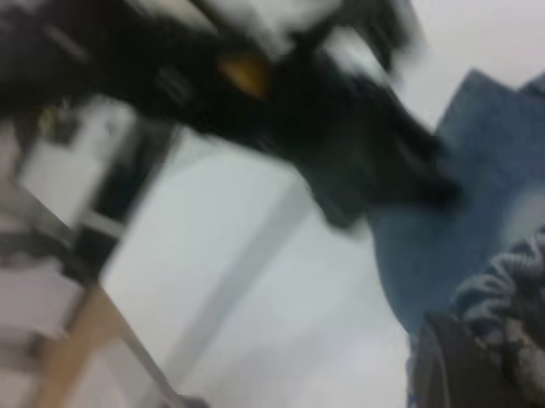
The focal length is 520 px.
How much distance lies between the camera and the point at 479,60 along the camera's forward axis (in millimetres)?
547

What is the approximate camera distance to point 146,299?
0.847 m

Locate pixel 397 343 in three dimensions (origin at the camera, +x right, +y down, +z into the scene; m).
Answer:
(0.120, 0.126, 0.483)

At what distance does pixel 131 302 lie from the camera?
87.9cm

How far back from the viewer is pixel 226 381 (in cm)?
63.6

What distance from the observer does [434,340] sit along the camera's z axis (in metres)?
0.107

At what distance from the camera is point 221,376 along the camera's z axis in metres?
0.644

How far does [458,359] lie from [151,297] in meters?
0.777

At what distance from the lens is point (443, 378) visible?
93 millimetres

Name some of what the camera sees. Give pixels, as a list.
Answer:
- puckered waistband (503, 288)

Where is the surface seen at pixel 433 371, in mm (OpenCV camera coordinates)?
(30, 30, 96)

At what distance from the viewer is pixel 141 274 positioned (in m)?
0.888
